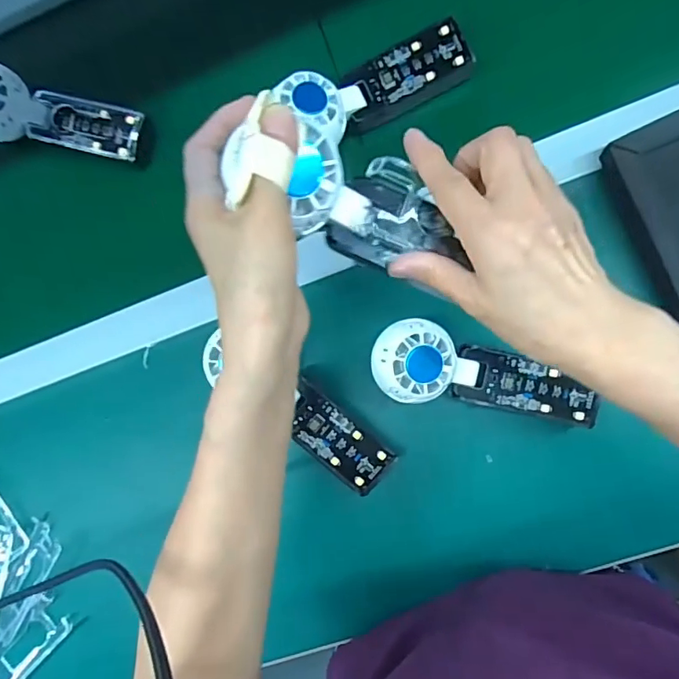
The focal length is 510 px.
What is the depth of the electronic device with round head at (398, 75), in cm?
41.4
